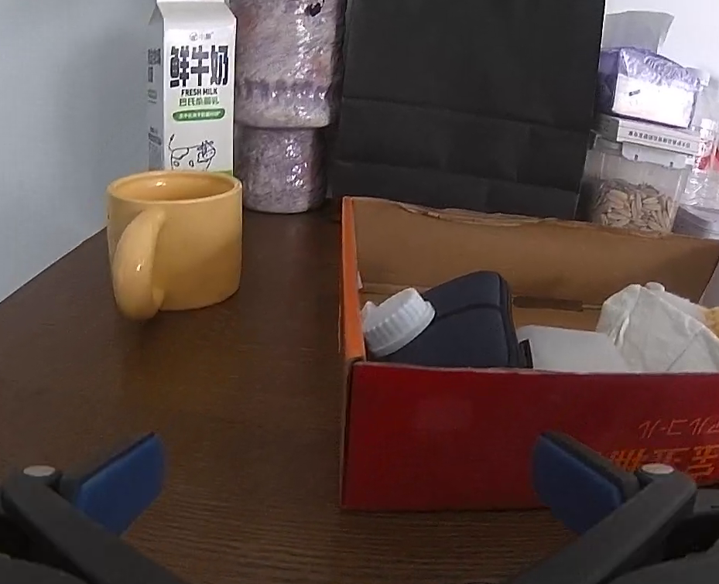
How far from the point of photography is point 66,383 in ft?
0.936

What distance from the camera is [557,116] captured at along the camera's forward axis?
1.773 feet

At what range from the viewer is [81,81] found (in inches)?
26.38

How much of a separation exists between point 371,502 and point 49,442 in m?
0.152

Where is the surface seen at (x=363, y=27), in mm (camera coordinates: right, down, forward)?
(5, -263, 532)

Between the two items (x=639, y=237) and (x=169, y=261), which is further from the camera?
(x=639, y=237)

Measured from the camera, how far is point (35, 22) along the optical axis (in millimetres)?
640

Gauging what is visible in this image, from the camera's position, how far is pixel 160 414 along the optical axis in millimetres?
271

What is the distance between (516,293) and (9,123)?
28.31 inches

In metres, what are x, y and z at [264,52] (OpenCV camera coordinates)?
(-0.093, -0.235, 0.530)

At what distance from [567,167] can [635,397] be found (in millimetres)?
408

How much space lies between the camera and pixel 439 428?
20.4cm

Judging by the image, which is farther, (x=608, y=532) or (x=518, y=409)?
(x=518, y=409)

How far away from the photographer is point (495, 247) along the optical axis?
0.417m

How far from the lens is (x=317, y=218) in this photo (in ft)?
1.954

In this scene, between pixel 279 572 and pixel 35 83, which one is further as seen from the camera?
pixel 35 83

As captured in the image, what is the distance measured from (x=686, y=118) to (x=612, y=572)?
1.925 feet

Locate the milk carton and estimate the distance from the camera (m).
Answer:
(196, 80), 0.502 m
